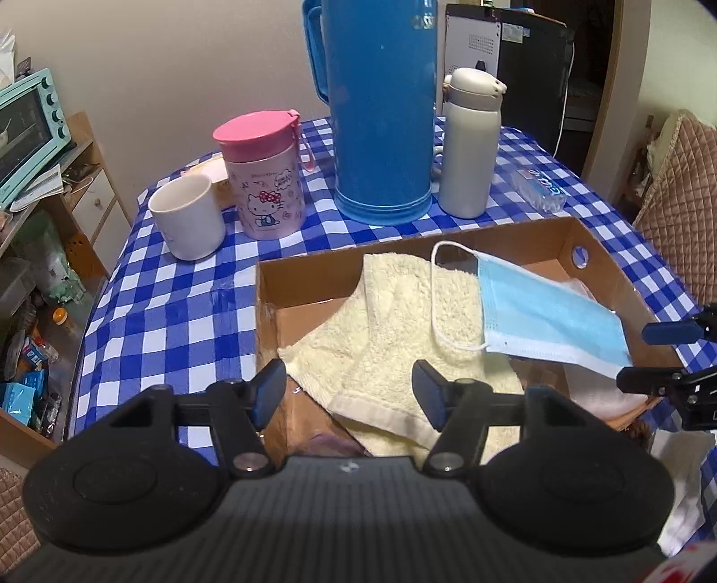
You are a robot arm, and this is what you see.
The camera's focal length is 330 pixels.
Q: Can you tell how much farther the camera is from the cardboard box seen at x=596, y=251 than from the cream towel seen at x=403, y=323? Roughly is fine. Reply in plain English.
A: 2 inches farther.
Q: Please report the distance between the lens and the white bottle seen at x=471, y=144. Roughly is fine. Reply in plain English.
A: The camera is 13 inches from the white bottle seen at x=471, y=144.
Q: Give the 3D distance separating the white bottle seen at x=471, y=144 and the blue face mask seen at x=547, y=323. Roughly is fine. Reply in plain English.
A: Straight line: 9 inches.
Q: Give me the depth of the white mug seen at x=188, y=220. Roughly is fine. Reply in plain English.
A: About 13 inches.
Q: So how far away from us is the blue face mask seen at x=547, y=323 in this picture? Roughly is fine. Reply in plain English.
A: 8 inches from the camera.
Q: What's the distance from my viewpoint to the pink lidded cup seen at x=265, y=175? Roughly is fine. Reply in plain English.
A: Roughly 13 inches from the viewpoint.
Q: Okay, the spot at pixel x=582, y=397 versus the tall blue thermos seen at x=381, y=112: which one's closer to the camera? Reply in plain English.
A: It looks like the spot at pixel x=582, y=397 is nearer.
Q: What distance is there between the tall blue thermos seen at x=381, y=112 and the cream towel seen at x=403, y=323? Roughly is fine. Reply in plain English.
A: Estimated: 9 inches.
